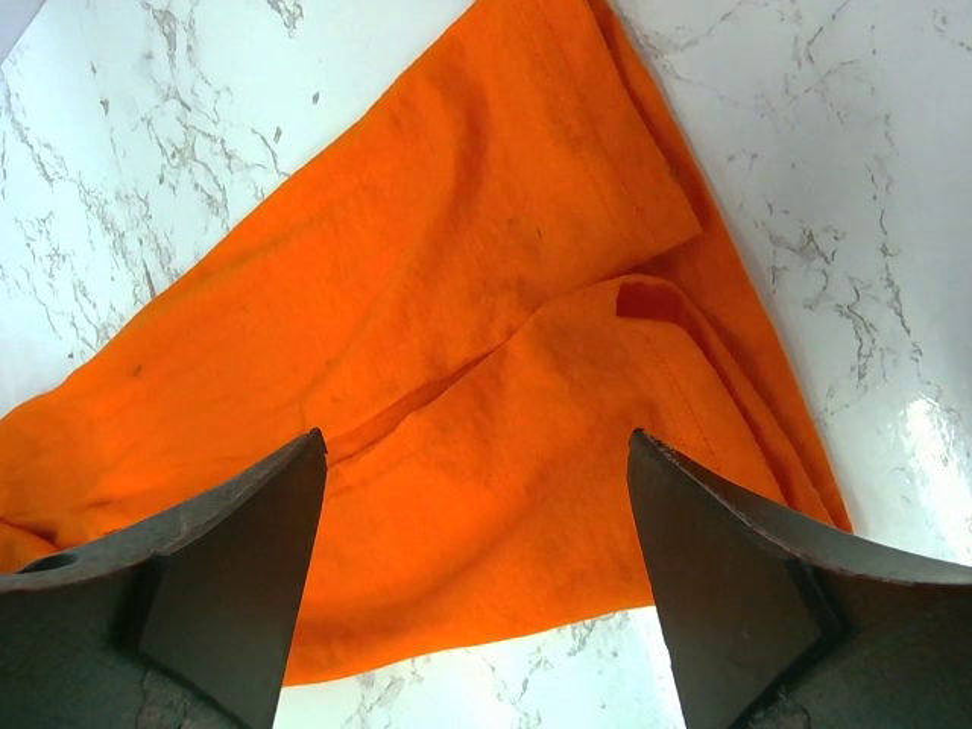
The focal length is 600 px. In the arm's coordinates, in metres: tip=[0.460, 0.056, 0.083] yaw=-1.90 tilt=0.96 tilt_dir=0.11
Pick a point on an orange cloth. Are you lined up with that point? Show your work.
Orange cloth: pixel (497, 281)
Where the gripper would land if it went straight down: (572, 420)
Gap right in the image ≈ -0.028 m
Gap up in the image ≈ 0.048 m
Image right, in the arm's axes = (cos(yaw), sin(yaw)) = (cos(-1.90), sin(-1.90)) = (-0.323, -0.946)
Image up, in the arm's axes = (-sin(yaw), cos(yaw)) = (0.946, -0.323)
Move = gap right · image right + gap up · image up = -0.028 · (-0.323, -0.946) + 0.048 · (0.946, -0.323) = (0.054, 0.011) m
Target = tip + move = (0.460, 0.056) + (0.054, 0.011) = (0.514, 0.067) m
Distance to move = √(0.054² + 0.011²) = 0.055 m
Lined up (within 0.02 m)? 0.055 ≥ 0.02, so no
